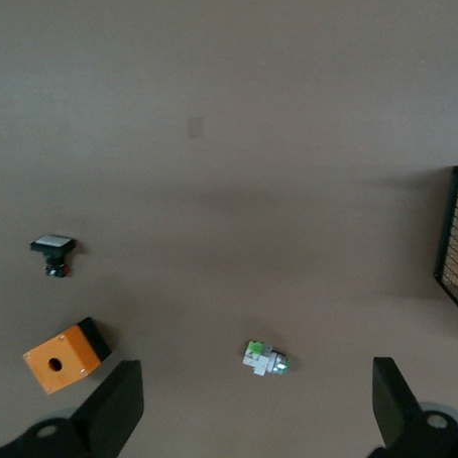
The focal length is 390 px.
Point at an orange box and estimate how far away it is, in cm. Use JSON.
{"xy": [67, 357], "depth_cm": 55.8}
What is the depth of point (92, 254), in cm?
59.7
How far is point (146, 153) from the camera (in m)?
0.557
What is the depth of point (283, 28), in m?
0.504
